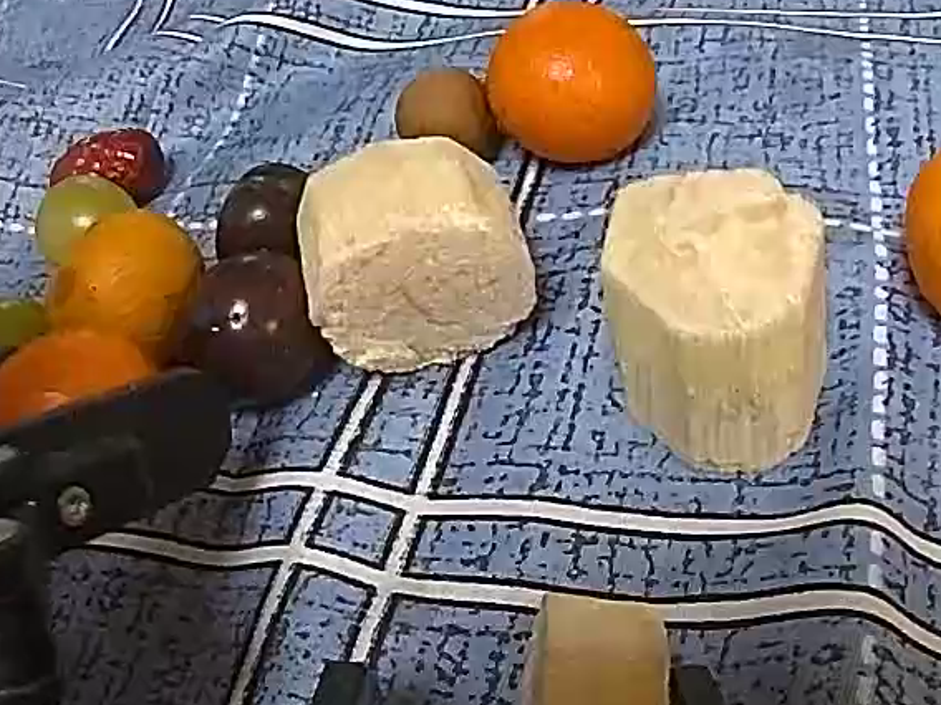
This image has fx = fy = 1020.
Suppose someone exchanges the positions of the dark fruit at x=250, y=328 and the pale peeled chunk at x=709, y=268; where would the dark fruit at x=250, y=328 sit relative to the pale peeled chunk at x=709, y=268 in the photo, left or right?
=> right
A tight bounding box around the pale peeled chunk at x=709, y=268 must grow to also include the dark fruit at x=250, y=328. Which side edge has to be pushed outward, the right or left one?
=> left
